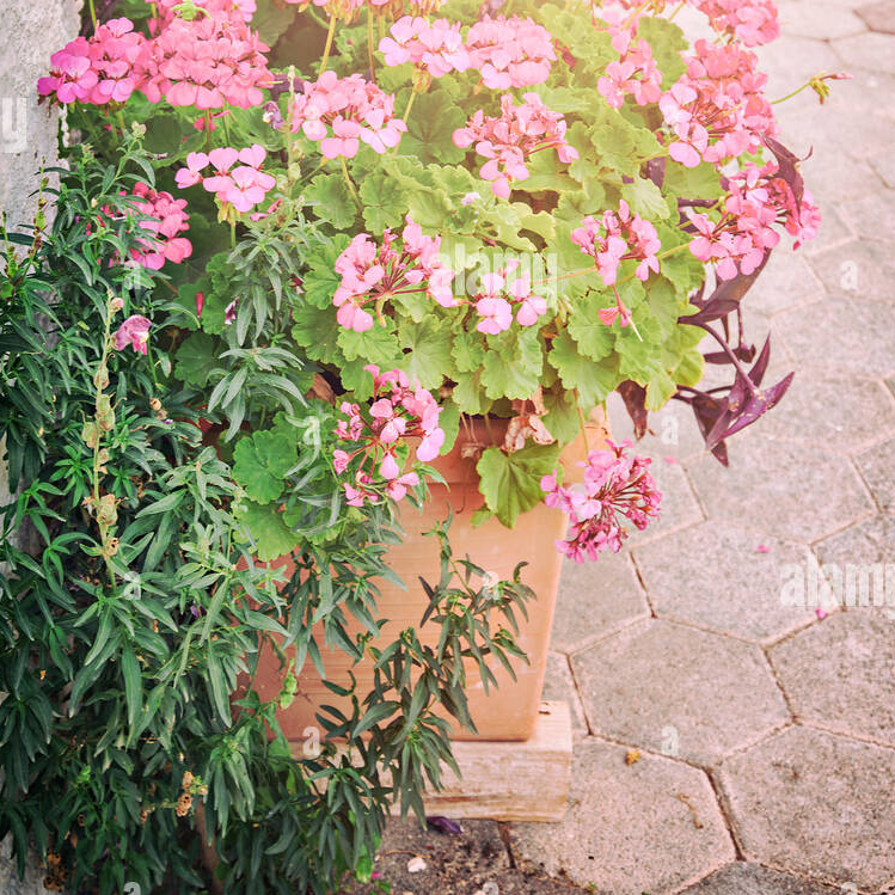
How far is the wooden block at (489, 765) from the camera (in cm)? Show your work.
Edge pixels: (426, 795), (568, 794)
True size ≈ 24.5 cm
Size in pixels = sqrt((568 - 426)^2 + (795 - 794)^2) = 142 px
Focal length ≈ 1230 px
Depth = focal length * true size / size in pixels = 1230 * 24.5 / 142 = 212.2 cm
